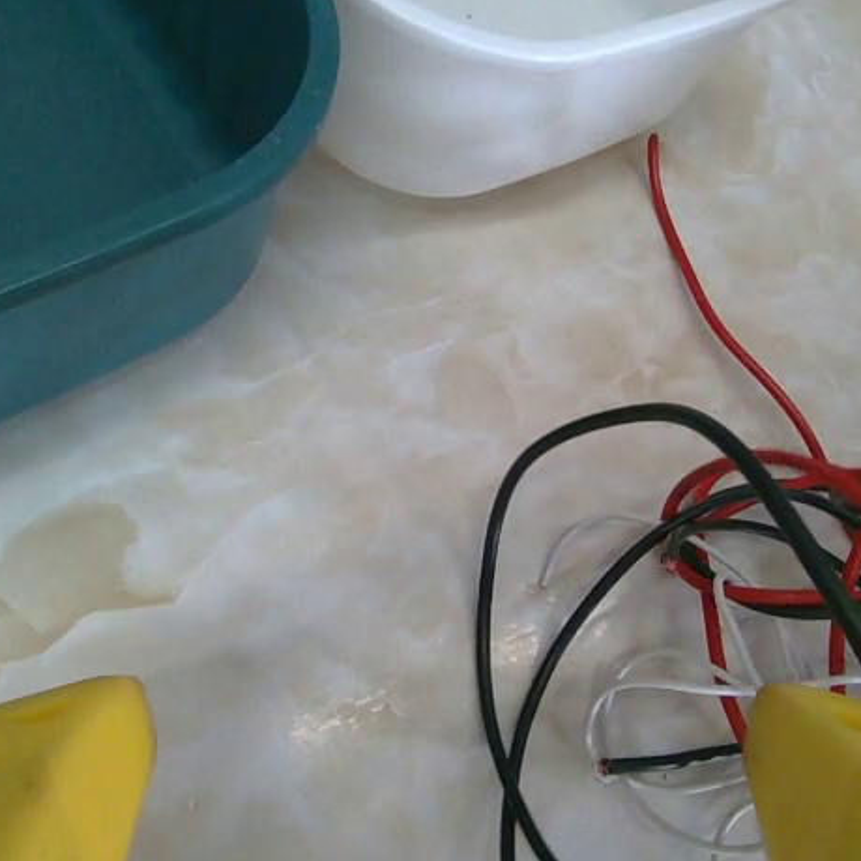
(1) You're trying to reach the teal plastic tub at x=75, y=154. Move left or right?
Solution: The teal plastic tub at x=75, y=154? left.
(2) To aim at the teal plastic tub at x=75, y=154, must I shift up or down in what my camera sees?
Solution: Nudge it up.
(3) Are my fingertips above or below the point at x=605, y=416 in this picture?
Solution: The fingertips appear below the point at x=605, y=416 in the picture.
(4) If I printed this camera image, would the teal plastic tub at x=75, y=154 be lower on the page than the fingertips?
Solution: No.
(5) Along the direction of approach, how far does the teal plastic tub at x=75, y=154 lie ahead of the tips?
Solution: 124 millimetres or so.
